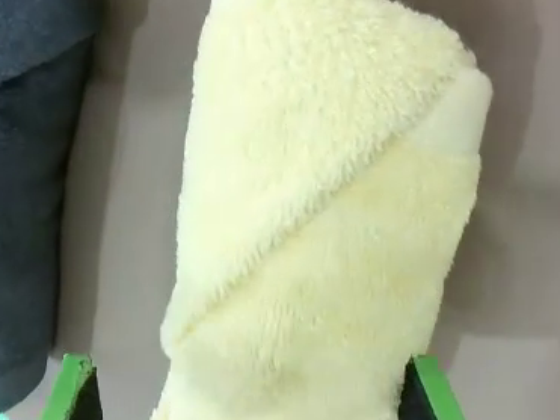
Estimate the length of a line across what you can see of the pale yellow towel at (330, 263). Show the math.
Physical size ≈ 6.9 cm
Endpoints: (176, 242), (444, 280)
Size in pixels = √((444 - 176)² + (280 - 242)²) = 271 px
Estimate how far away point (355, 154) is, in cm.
11.3
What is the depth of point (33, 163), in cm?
21.0
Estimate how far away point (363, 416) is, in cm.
14.1
